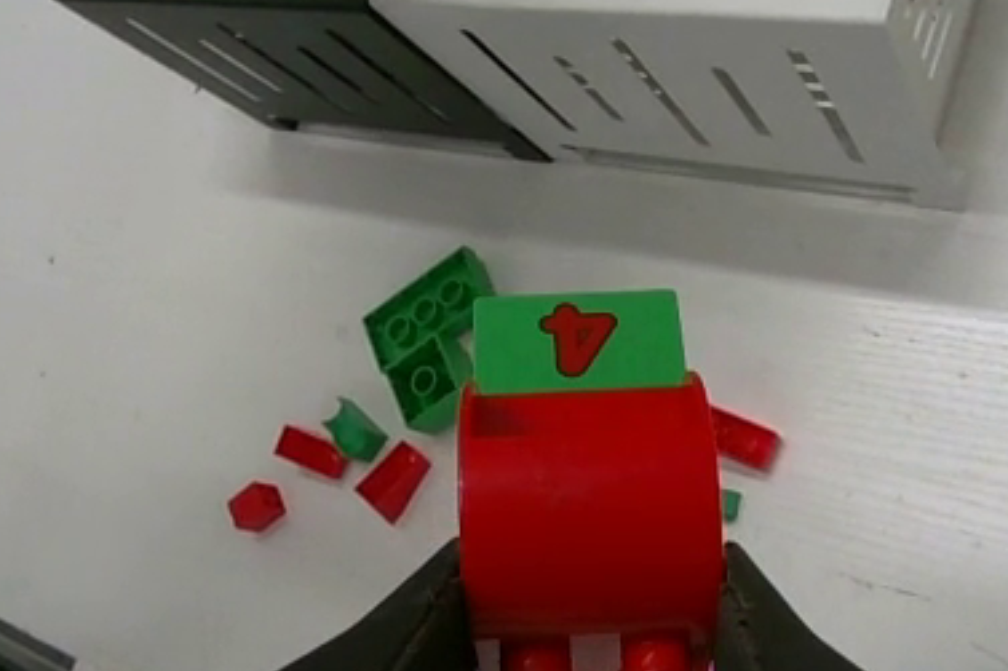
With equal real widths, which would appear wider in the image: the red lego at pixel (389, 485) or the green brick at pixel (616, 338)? the green brick
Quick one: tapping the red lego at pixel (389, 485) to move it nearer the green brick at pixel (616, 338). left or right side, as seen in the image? left
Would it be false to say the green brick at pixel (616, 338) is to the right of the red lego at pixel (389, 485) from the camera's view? no
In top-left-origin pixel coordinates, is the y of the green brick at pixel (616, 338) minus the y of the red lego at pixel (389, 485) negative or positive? negative
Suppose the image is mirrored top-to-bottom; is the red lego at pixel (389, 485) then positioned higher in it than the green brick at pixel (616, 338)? yes
